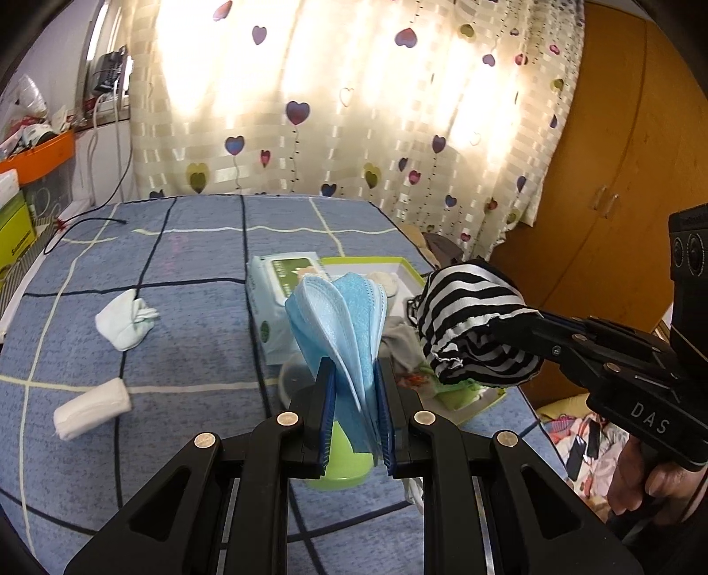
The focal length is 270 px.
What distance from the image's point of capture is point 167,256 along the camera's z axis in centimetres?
35.7

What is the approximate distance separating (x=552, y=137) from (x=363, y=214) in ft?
2.61

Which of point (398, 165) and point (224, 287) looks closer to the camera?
point (224, 287)

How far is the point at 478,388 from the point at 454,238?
33.78 inches

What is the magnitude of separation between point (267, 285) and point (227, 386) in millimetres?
114

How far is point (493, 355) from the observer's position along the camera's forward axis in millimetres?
138

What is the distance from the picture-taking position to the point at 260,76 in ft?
1.45

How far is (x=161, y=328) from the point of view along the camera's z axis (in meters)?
0.27

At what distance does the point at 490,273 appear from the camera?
5.12 inches

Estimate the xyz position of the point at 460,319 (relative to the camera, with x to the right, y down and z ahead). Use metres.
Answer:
(0.051, 0.011, 0.122)

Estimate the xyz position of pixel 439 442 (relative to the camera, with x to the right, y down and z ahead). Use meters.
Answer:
(0.025, 0.041, 0.066)

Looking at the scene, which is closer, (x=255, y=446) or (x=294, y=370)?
(x=255, y=446)

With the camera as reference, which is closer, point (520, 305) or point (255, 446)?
point (255, 446)

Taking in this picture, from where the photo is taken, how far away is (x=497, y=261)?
1.03m

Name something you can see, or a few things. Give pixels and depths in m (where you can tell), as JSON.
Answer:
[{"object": "blue checked table", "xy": [186, 274], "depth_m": 0.337}, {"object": "knotted white sock", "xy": [126, 322], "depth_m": 0.213}, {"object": "rolled white cloth", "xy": [90, 408]}, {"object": "wet-wipe pack", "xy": [278, 288], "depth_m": 0.273}]

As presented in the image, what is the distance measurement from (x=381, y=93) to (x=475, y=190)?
0.49m

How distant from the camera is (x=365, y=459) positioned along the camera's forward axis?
0.575 feet

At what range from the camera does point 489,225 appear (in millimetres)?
930
